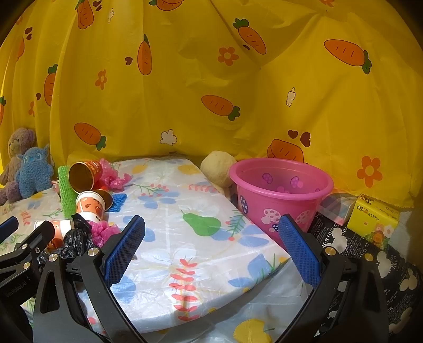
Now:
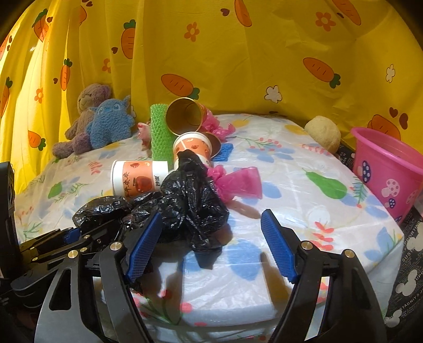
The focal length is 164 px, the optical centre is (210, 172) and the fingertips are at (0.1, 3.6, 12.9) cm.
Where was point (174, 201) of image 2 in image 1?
[69, 252]
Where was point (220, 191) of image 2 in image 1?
[101, 242]
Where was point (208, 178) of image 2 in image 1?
[91, 233]
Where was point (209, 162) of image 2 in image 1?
[99, 216]
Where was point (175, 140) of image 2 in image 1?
[76, 198]
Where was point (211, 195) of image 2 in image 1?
[91, 247]
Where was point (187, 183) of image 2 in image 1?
[76, 238]
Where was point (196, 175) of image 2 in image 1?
[84, 231]
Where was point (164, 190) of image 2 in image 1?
[64, 244]
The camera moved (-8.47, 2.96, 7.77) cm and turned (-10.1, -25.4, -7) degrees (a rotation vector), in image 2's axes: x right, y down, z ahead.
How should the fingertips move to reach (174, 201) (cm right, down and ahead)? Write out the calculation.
In image 1: (69, 252)
Lens distortion: too large to triangulate
Depth ≈ 14.0 cm
Right of the camera = (x - centre x) * depth / focal length = (174 - 210) * 14.0 / 164 = -3.1 cm
Down from the camera = (y - centre y) * depth / focal length = (201 - 172) * 14.0 / 164 = 2.5 cm
Offset = (right, down, depth) - fingertips = (-3.1, 2.5, 14.0) - (0.1, 3.6, 12.9) = (-3.2, -1.1, 1.1) cm
Would closing now pinch that exact spot? maybe
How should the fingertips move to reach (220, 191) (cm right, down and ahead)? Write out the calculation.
In image 1: (101, 242)
Lens distortion: too large to triangulate
Depth ≈ 18.4 cm
Right of the camera = (x - centre x) * depth / focal length = (220 - 210) * 18.4 / 164 = 1.1 cm
Down from the camera = (y - centre y) * depth / focal length = (191 - 172) * 18.4 / 164 = 2.1 cm
Offset = (right, down, depth) - fingertips = (1.1, 2.1, 18.4) - (0.1, 3.6, 12.9) = (1.0, -1.5, 5.5) cm
Would closing now pinch that exact spot? no
